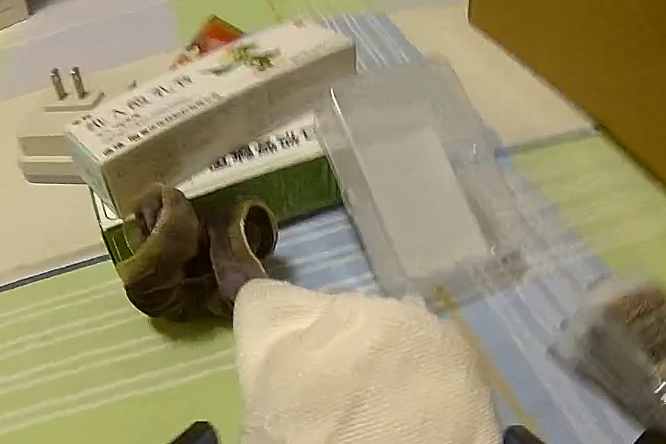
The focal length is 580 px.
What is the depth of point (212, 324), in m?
0.212
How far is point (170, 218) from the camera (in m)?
0.178
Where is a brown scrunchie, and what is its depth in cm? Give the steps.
Position in the image: (188, 268)
Edge pixels: (137, 248), (264, 268)
Size in pixels = √((264 − 137)² + (268 − 248)²) = 129 px
Actual size ≈ 4.3 cm
Depth = focal length × actual size ÷ size in pixels = 580 × 4.3 ÷ 129 = 19.3 cm
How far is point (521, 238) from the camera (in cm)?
24.4
